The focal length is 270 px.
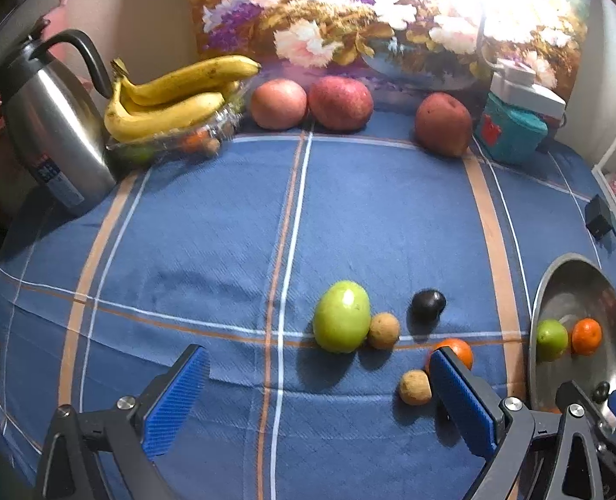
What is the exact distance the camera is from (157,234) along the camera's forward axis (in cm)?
24.1

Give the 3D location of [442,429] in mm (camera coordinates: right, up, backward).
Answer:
(101, -133, -146)

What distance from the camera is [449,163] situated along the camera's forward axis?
27.6cm

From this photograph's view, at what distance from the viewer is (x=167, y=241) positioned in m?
0.24

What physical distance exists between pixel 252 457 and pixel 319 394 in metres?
0.07

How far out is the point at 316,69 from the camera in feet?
0.97

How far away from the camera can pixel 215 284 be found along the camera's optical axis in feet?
0.70

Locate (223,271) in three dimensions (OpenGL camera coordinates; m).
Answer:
(-0.072, -0.018, -0.217)

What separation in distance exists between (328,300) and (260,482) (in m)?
0.15

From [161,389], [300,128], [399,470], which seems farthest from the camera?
[300,128]

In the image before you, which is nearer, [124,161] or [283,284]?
[283,284]

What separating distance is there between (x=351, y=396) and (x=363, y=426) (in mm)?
25

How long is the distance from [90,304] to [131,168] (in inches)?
7.63

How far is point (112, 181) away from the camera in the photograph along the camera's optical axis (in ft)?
0.92

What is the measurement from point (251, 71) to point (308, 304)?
0.26 metres

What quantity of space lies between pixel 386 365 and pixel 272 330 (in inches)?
3.55

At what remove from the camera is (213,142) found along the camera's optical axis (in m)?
0.28

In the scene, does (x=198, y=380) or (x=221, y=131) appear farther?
(x=221, y=131)

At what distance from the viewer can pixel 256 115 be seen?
28.8cm

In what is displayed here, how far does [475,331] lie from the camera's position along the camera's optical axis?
18.2 centimetres

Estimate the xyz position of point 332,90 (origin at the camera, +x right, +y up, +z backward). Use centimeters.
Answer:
(2.7, 18.5, -26.5)

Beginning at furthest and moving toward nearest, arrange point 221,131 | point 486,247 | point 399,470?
point 221,131
point 486,247
point 399,470
